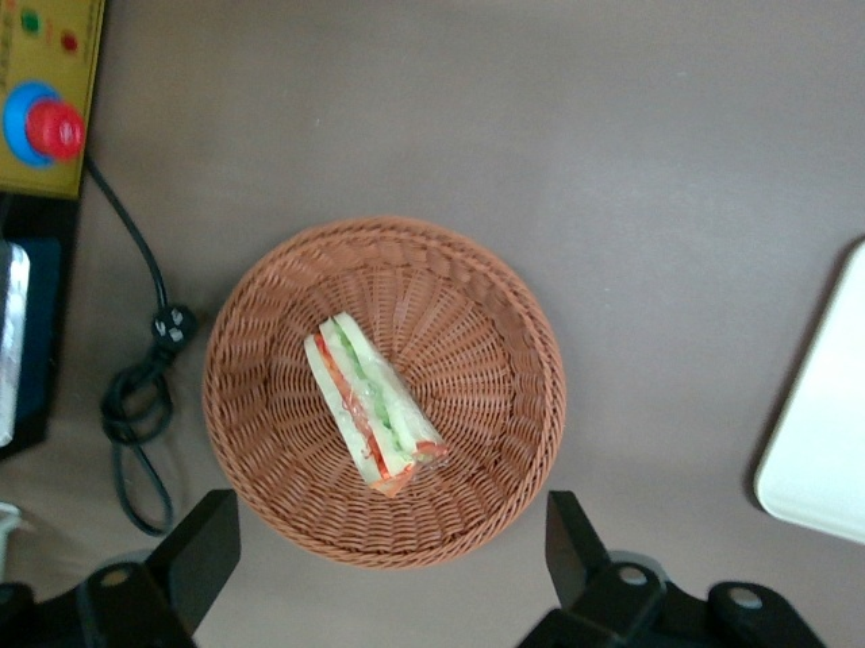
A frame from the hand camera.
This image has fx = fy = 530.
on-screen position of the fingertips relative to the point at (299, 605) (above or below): above
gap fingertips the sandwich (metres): 0.202
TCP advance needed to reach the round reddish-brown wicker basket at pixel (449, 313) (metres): 0.289
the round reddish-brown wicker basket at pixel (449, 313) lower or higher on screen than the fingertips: higher
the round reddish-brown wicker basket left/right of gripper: right
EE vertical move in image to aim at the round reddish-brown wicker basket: up
